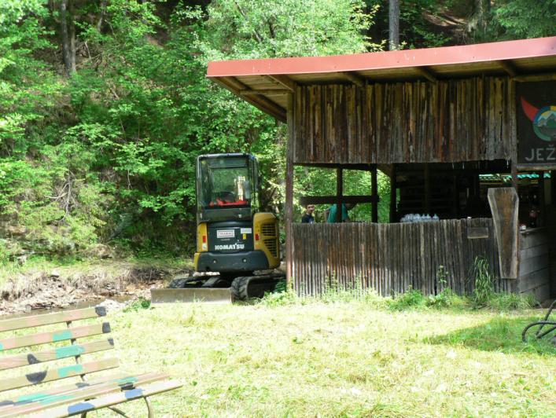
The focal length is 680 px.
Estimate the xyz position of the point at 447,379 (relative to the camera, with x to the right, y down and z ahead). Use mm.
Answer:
(1555, 1566, 6223)

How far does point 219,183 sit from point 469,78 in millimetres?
5442

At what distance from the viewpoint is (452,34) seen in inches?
1248

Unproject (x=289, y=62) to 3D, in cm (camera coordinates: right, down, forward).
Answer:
(19, -248, 1145)

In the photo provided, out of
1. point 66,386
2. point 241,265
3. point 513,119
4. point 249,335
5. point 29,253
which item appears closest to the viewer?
point 66,386

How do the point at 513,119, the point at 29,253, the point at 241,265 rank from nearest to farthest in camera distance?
the point at 513,119 < the point at 241,265 < the point at 29,253

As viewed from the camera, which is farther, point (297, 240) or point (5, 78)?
point (5, 78)

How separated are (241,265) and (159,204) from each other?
954 cm

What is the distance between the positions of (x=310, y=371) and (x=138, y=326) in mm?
4099

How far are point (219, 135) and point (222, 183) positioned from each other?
884cm

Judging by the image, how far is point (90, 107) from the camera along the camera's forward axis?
2431 cm

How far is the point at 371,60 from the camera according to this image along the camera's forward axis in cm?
1096

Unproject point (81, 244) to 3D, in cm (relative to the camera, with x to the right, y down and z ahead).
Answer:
(-633, 115, 2180)

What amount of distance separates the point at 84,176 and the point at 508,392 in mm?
19532

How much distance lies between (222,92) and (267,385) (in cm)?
1678

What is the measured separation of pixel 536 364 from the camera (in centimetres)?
670

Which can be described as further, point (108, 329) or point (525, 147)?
point (525, 147)

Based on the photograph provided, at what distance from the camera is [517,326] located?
8.72 meters

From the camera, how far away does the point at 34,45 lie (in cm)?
2284

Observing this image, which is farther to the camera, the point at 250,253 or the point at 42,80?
the point at 42,80

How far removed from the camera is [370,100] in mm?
12375

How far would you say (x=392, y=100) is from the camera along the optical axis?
1227 centimetres

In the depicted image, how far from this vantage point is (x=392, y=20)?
2592 centimetres
